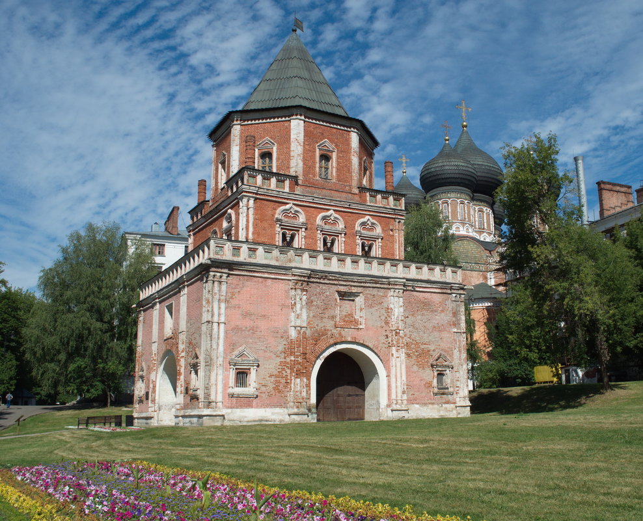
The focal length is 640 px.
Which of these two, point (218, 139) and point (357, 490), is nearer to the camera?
point (357, 490)

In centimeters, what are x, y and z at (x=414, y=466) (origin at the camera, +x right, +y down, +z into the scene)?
(164, 362, 1129)

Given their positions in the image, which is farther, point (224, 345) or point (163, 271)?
point (163, 271)

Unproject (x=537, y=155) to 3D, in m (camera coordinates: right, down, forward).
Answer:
(8.63, -4.18, 25.59)

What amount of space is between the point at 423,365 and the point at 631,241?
489 inches

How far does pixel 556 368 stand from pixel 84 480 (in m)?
23.3

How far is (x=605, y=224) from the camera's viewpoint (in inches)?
1634

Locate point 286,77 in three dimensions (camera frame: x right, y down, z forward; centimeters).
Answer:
(-164, -866, 3028)

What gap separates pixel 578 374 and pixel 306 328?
2219cm

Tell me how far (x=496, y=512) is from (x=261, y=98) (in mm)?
24496

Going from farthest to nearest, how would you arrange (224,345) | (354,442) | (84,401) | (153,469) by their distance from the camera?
(84,401)
(224,345)
(354,442)
(153,469)

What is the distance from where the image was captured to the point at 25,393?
63688 mm

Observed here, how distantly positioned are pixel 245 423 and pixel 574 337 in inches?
503

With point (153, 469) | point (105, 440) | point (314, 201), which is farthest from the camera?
point (314, 201)

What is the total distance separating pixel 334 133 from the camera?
94.8 ft

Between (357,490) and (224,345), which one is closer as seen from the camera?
(357,490)

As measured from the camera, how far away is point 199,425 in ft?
71.3

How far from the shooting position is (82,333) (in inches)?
1506

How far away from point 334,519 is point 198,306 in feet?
56.1

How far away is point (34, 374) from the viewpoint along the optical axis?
39.1 meters

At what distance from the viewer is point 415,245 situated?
3944cm

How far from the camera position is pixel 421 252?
128 ft

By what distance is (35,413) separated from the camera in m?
40.4
